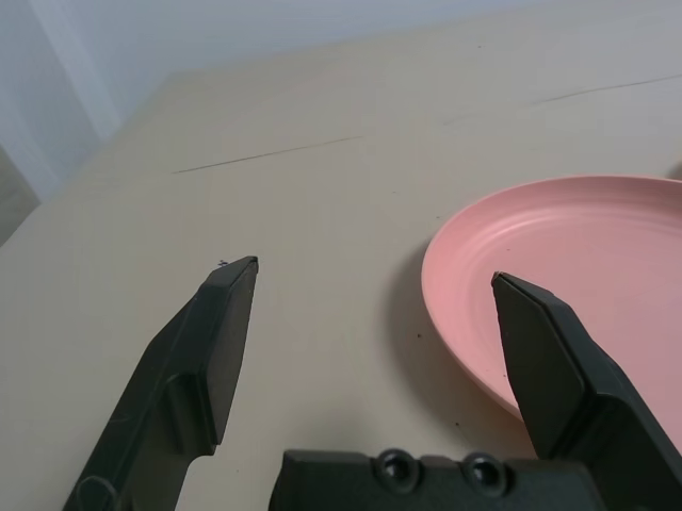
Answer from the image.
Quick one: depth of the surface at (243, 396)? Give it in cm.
20.5 cm.
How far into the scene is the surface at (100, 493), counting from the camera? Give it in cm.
6.0 cm.
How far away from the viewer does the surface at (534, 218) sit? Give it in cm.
25.8 cm.
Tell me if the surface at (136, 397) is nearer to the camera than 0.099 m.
Yes.
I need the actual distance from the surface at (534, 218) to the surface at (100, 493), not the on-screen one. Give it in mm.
257 mm.
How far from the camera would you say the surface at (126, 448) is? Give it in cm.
6.5 cm.
